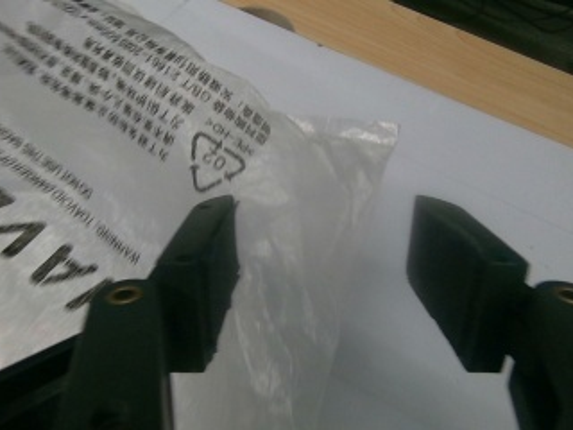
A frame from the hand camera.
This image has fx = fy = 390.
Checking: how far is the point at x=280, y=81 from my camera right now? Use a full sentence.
The point at x=280, y=81 appears at a camera distance of 7.7 in.
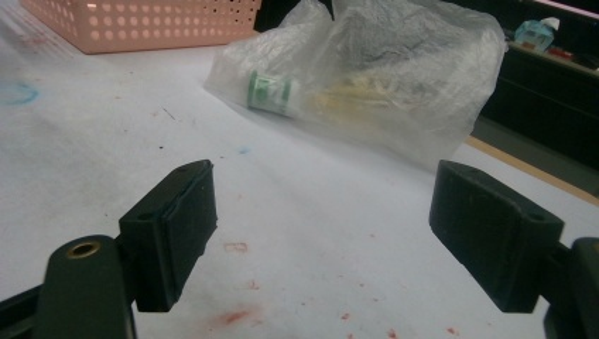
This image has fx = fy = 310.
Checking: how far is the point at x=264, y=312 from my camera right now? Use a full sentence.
The point at x=264, y=312 appears at a camera distance of 6.3 in.
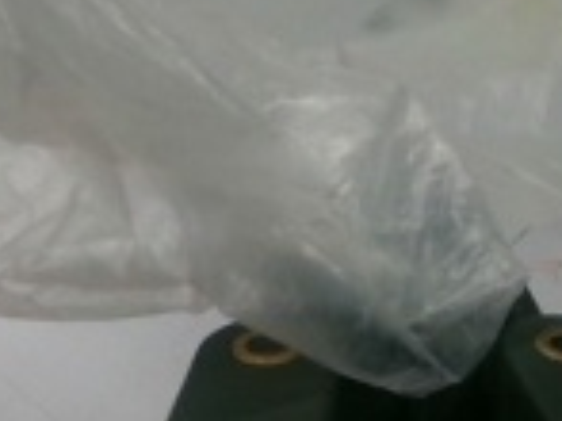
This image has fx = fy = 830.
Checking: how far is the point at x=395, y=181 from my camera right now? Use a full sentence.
The point at x=395, y=181 appears at a camera distance of 3.5 in.
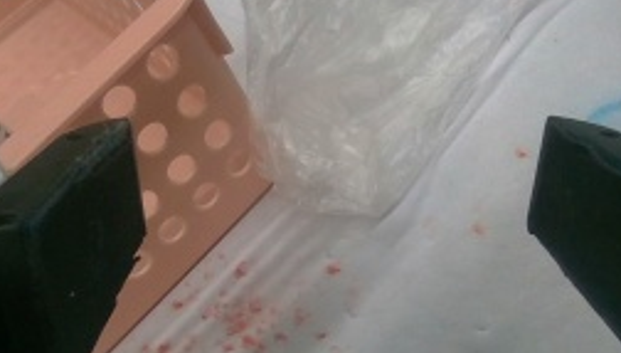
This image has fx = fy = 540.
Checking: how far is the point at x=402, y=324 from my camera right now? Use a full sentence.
The point at x=402, y=324 appears at a camera distance of 5.9 in.
